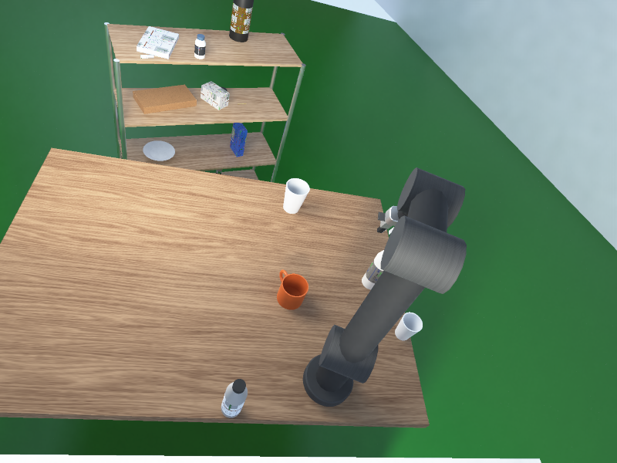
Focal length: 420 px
**Please report the distance between the lens and the cup at column 411, row 323. Use feet.**
4.4 ft

**Please report the distance between the lens and the bottle at column 234, row 398. Use feet.**
3.2 ft

**Please report the distance between the lens and the spot at column 240, row 370. Use feet.**
3.8 ft

**Please report the distance between the lens and the spot at column 34, row 158. Use feet.**
7.9 ft

**Please report the distance between the lens and the mug at column 292, row 288. Use feet.**
4.5 ft

**Please report the distance between the lens and the spot at column 187, row 42. Use feet.**
6.1 ft

**the spot at column 288, row 282 further than 7.8 ft from cam**
no

**How much is the distance from the mug at column 292, row 288 to the cup at column 411, row 323? Use feet.**
1.3 ft

